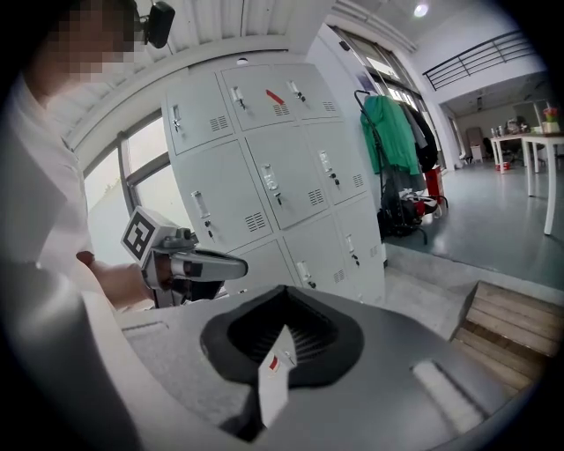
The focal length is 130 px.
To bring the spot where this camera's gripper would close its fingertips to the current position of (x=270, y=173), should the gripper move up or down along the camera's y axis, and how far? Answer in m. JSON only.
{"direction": "up", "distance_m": 0.253}

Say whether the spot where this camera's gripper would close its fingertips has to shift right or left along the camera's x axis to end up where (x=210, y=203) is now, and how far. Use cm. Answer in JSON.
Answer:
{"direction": "left", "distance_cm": 28.4}

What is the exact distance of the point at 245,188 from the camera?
1.682 feet

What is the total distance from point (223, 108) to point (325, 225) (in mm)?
720

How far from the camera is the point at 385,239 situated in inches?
49.08

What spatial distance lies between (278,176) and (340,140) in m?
0.417

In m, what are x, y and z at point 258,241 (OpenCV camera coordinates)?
(-0.110, 0.084, 0.545)

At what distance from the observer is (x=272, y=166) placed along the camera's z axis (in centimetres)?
53.7

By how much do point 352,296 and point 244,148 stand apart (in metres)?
1.022

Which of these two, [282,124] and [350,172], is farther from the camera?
[350,172]

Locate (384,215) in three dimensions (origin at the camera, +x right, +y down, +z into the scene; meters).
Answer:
(1.031, -0.065, 1.193)

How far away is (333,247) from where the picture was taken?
25.91 inches

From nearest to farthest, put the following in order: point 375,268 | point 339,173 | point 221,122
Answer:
point 221,122, point 339,173, point 375,268

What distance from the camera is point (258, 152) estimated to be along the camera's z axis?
51.5cm

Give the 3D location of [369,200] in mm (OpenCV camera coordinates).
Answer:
(505, -127, 714)

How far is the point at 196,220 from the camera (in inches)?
18.18

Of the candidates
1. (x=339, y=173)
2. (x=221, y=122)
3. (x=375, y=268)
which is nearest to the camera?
(x=221, y=122)

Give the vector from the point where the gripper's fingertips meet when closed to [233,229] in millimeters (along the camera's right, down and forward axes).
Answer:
(-200, -22, 403)

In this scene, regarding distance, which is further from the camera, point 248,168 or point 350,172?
point 350,172

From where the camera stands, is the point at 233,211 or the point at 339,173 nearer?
the point at 233,211

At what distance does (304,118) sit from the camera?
55.9cm

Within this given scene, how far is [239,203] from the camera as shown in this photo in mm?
510

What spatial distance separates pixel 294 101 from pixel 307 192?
48.1 centimetres

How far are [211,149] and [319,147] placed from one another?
48.6cm

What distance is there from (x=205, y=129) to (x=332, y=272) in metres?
0.916

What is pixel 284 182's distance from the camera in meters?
0.556

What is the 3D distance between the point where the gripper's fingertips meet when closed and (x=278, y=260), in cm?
48.6
